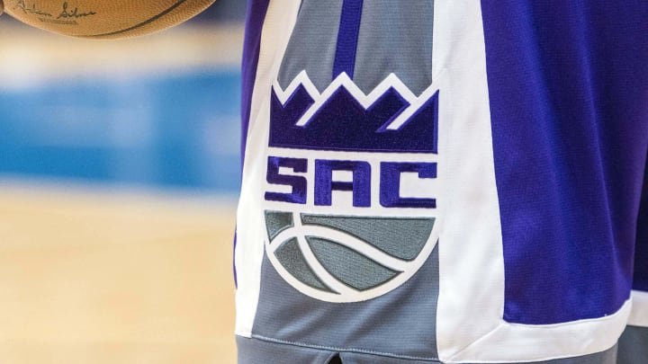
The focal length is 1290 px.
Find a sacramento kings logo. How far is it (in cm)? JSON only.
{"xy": [351, 187], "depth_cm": 85.1}
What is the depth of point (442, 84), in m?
0.838
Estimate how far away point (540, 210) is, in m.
0.838
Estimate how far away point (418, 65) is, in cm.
84.0
